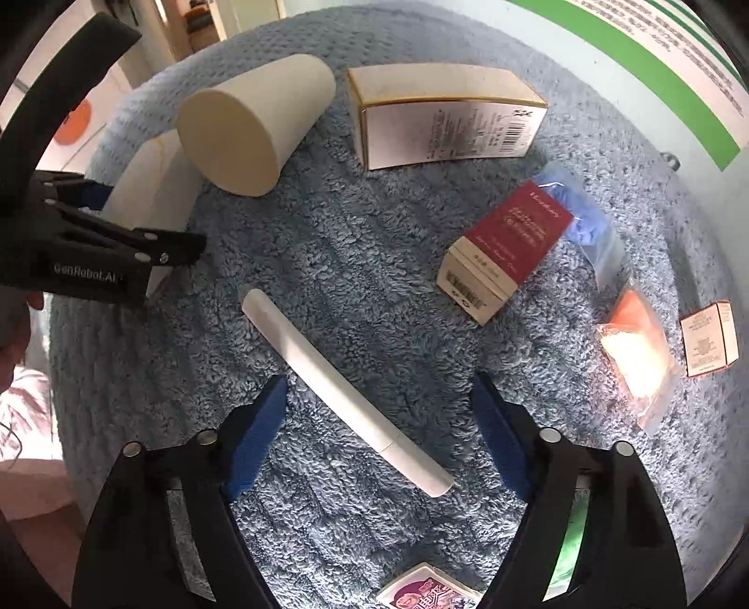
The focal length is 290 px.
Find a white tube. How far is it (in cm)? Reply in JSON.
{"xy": [346, 389], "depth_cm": 10.2}
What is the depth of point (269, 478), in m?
0.093
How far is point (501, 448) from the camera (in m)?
0.077
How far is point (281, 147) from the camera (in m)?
0.106
